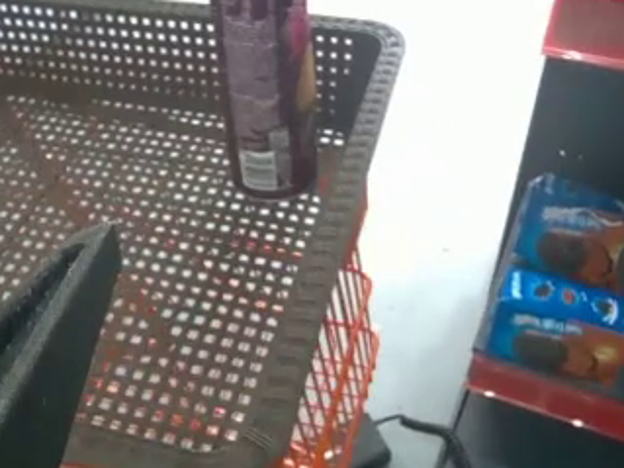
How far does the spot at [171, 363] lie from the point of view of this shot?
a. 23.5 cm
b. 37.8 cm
b.

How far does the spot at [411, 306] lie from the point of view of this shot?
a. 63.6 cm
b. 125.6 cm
b.

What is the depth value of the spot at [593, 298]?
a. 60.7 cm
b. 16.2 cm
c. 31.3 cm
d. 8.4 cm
a.

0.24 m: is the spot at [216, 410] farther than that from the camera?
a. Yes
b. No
a.

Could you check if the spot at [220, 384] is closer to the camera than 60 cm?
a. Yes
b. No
a.

